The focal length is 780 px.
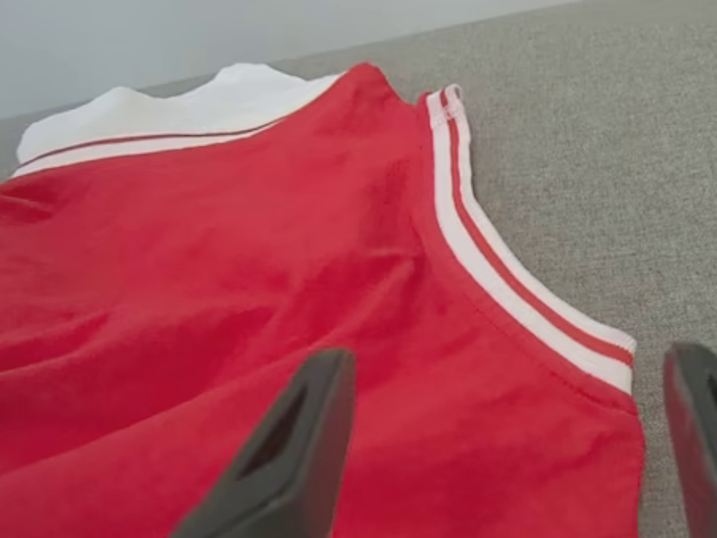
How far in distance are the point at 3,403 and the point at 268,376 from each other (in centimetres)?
7.6

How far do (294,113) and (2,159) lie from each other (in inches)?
6.60

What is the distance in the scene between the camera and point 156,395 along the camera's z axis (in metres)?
0.227

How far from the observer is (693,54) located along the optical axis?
29.9cm

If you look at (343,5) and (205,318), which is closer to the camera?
(205,318)

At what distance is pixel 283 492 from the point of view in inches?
3.35

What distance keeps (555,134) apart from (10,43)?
0.500 metres

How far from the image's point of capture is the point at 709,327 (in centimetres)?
19.0

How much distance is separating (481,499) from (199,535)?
101 millimetres

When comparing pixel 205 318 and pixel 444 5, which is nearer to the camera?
pixel 205 318

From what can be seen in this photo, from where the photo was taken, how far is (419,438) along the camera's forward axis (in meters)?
0.178

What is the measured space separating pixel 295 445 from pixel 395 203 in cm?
17.6

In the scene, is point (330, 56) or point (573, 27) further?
point (330, 56)

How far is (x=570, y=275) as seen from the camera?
21.9 cm

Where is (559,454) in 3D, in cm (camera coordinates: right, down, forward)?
(4.5, 4.2, 17.0)

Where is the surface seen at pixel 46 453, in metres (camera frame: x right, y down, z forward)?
(-0.079, 0.048, 0.222)

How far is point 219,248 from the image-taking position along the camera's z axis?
0.882 ft

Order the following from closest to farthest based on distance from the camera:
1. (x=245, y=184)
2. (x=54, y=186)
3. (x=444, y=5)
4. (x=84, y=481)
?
1. (x=84, y=481)
2. (x=245, y=184)
3. (x=54, y=186)
4. (x=444, y=5)

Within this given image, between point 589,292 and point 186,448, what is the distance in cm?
11.1

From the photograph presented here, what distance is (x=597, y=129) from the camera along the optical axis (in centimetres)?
27.2

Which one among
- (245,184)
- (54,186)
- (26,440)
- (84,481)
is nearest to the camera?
(84,481)

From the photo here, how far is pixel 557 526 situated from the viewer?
0.162 meters

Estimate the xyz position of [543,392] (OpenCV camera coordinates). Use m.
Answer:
(0.044, 0.030, 0.182)
